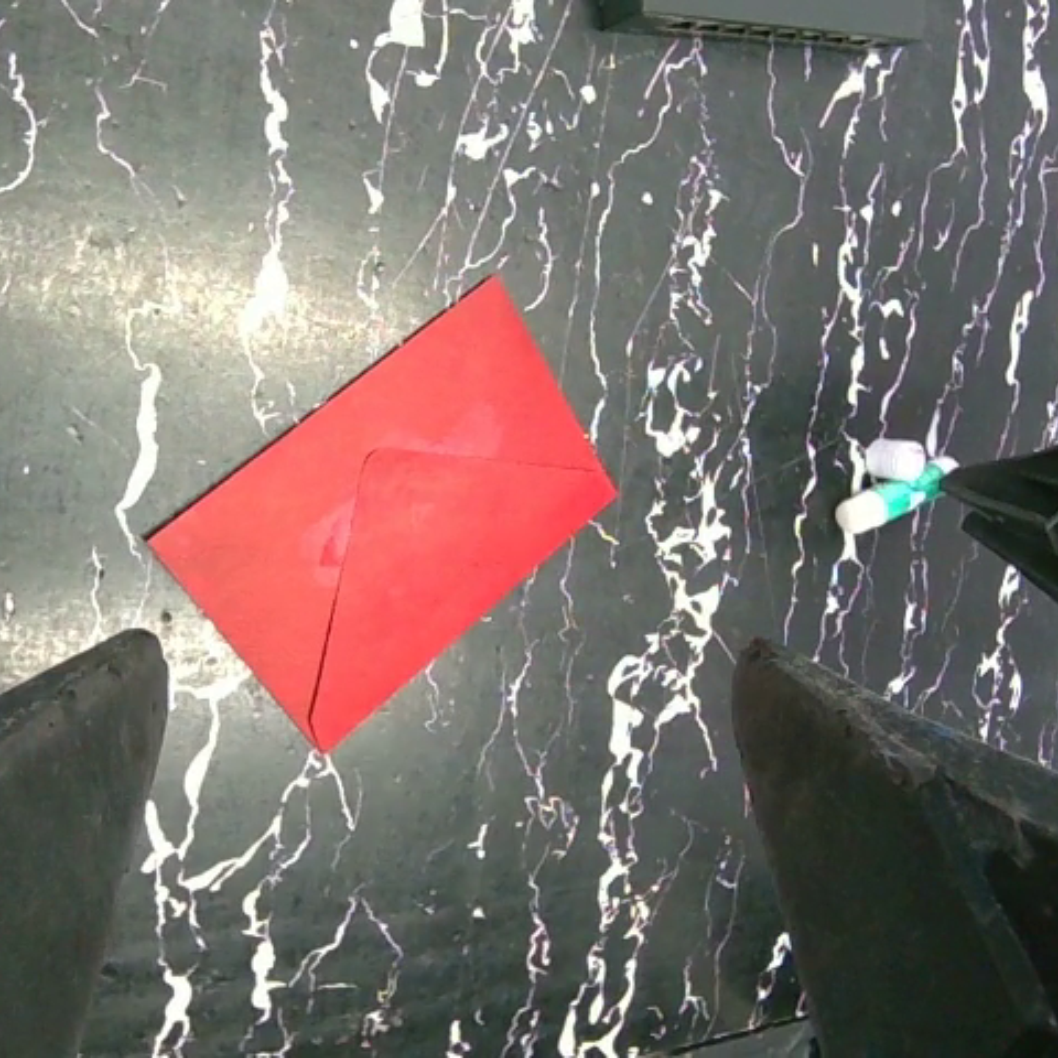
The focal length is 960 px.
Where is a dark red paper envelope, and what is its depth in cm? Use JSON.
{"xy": [371, 534], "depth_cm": 36.1}
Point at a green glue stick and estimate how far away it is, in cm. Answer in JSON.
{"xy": [889, 501], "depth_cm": 47.6}
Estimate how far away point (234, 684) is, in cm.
34.9
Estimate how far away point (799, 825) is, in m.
0.12
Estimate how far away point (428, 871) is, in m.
0.41
